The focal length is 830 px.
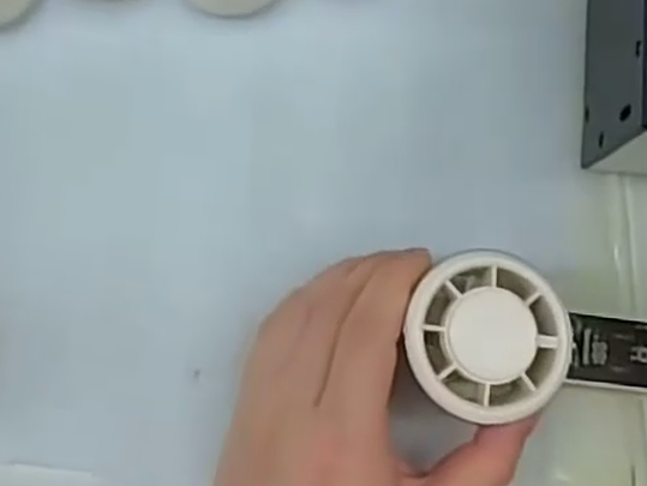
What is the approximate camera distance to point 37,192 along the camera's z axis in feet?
1.172

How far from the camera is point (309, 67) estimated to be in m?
0.372

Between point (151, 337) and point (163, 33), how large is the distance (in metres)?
0.133

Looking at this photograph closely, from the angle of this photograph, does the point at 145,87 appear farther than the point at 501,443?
Yes

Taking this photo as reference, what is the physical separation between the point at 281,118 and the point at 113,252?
0.307 feet

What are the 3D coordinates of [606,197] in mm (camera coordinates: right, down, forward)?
(119, -20, 349)

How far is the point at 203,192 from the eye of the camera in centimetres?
36.8

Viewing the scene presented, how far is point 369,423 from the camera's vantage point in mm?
281

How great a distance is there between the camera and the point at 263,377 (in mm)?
305

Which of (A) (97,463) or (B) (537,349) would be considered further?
(A) (97,463)

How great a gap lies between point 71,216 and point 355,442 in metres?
0.161

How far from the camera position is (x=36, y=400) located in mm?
354

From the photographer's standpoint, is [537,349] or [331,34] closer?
[537,349]

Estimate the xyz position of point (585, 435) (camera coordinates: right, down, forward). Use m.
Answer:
(0.103, 0.074, 0.340)

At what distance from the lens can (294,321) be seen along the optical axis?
312 mm

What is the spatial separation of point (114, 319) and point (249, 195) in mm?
77

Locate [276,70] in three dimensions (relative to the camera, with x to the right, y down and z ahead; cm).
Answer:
(-2.1, -7.9, 37.2)

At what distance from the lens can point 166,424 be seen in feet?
1.156

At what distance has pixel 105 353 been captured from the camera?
356mm

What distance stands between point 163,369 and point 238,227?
0.066m

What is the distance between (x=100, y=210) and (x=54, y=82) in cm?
5.9
